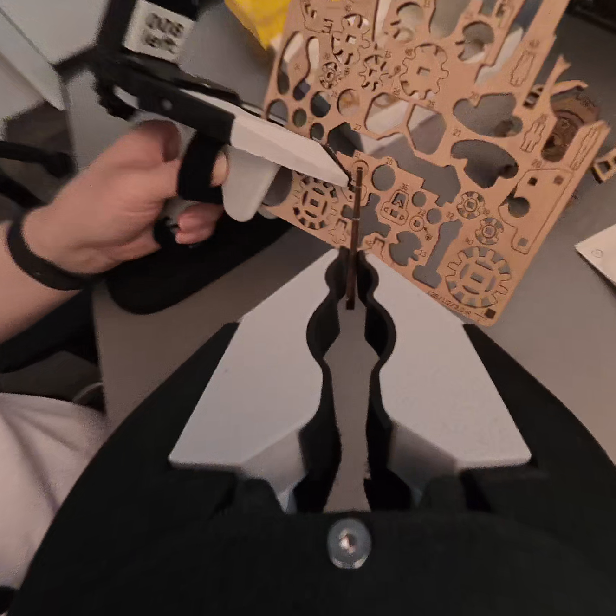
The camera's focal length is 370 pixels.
Estimate how far from the lens the spot at pixel (56, 508) is.
A: 0.15 m B: 0.52 m C: 0.96 m D: 0.28 m
=> D
Are the camera and the spot at pixel (509, 140) separated by more than 0.069 m?
A: Yes B: No
=> A
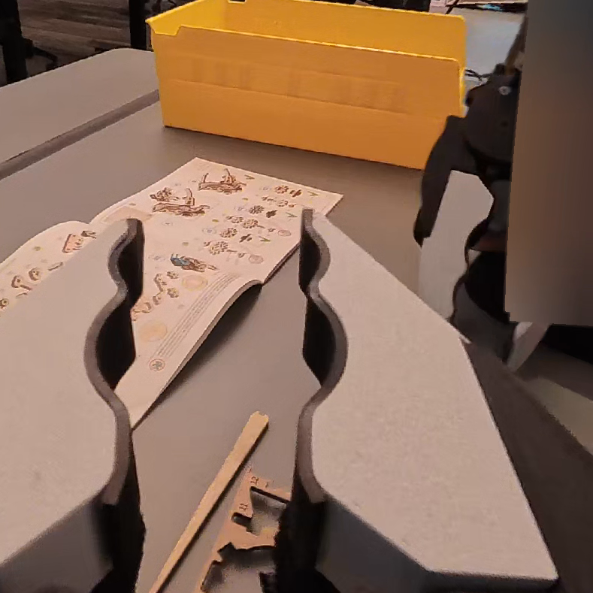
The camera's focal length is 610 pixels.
Estimate how far from the lens the spot at pixel (74, 1) is.
A: 4.64 m B: 2.39 m
=> A
Are the camera and the spot at pixel (362, 183) separated by more than 0.2 m?
A: No B: Yes
=> B
